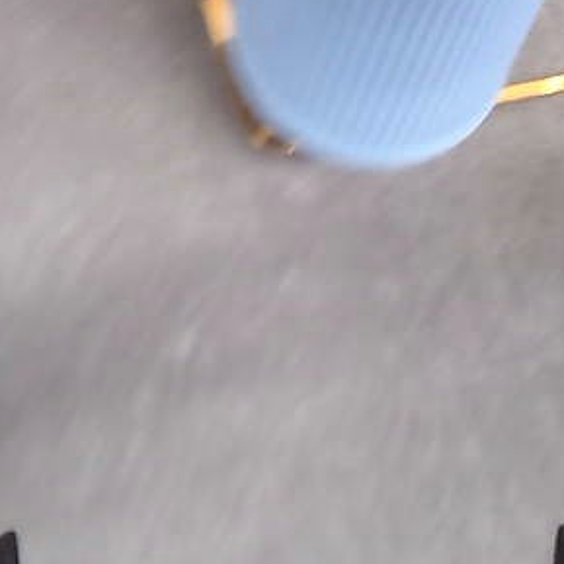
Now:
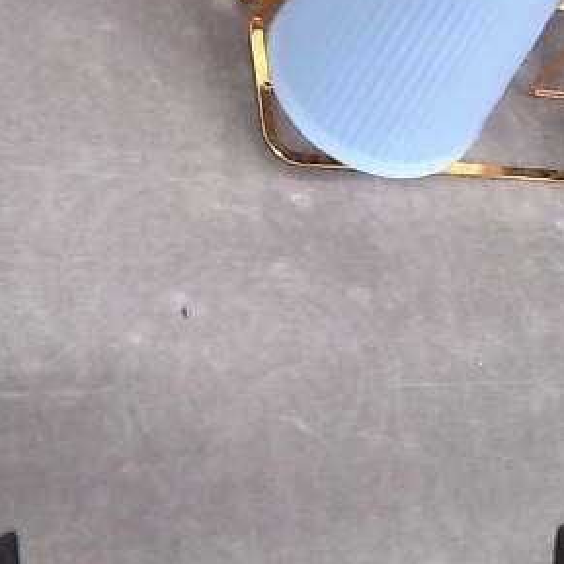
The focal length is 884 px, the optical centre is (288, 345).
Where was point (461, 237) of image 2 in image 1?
[498, 184]
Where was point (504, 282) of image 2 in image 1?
[557, 226]
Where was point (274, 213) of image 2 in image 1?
[272, 217]
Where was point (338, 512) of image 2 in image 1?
[399, 546]
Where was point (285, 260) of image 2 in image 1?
[296, 269]
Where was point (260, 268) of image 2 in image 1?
[268, 286]
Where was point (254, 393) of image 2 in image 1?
[285, 434]
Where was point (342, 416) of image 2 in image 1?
[388, 436]
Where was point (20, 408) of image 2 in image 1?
[35, 516]
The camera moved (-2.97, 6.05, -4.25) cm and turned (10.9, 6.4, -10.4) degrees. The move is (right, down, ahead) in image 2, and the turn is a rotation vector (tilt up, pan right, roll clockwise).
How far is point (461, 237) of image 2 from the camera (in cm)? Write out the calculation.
Match in image 1: (498, 184)
Lens distortion: small
With the camera's turn undone = (498, 184) rotated by (-10.9, -6.4, 10.4) degrees = (404, 385)
Parallax in y = 385 - 237 = 148 px
Pixels from centre = 385 - 345 = 40 px
Depth = (focal length * move down - pixels from centre * move ahead) / parallax = (884 * 6.05 - 40 * (-4.25)) / 148 = (5348.2 - (-170)) / 148 = 5518.2 / 148 = 37.3 cm
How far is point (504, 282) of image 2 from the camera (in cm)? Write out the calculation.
Match in image 1: (557, 226)
Lens distortion: small
With the camera's turn undone = (557, 226) rotated by (-10.9, -6.4, 10.4) degrees = (453, 435)
Parallax in y = 435 - 282 = 153 px
Pixels from centre = 435 - 345 = 90 px
Depth = (focal length * move down - pixels from centre * move ahead) / parallax = (884 * 6.05 - 90 * (-4.25)) / 153 = (5348.2 - (-382.5)) / 153 = 5730.7 / 153 = 37.5 cm
